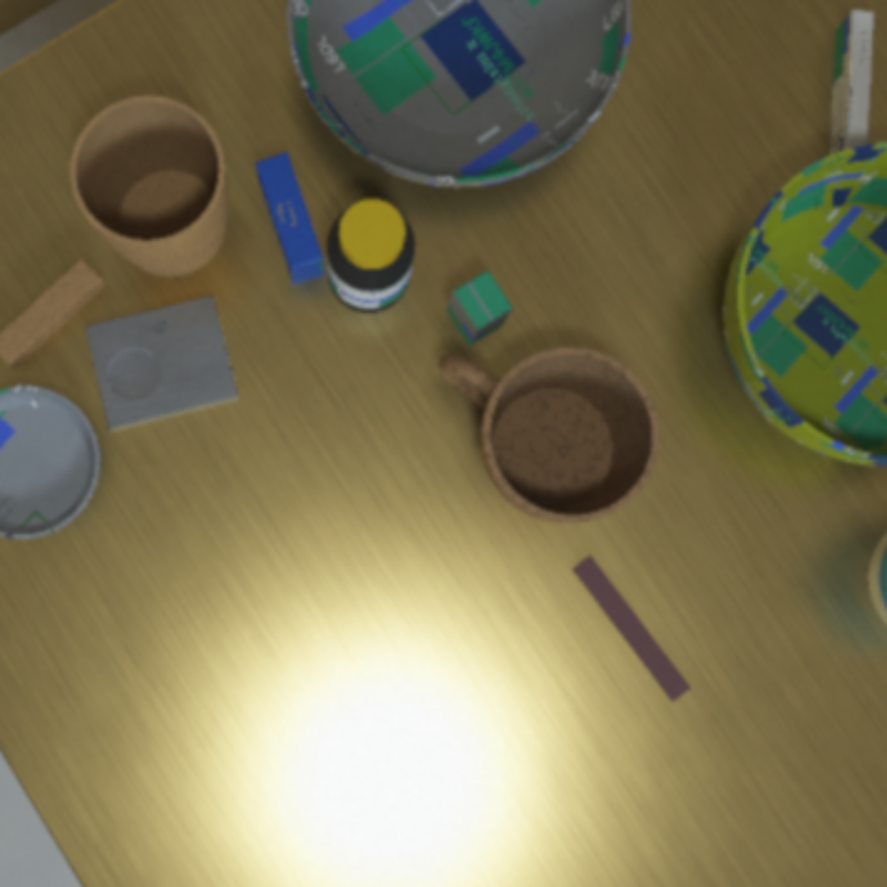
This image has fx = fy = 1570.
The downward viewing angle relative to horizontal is 83°.
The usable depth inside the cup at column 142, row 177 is 98 millimeters.
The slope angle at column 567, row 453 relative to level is 0°.
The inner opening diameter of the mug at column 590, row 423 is 76 millimeters.
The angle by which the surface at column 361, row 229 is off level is 0°.
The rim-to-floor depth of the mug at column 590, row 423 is 68 millimeters.
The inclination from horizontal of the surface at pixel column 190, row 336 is 0°.
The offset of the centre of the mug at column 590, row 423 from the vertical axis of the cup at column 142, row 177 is 230 millimeters.
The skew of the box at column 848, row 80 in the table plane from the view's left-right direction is 85°.
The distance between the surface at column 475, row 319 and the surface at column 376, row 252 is 67 millimeters.
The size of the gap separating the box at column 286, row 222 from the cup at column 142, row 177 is 17 millimeters.
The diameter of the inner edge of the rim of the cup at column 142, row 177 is 66 millimeters.
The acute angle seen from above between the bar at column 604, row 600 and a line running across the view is 53°.
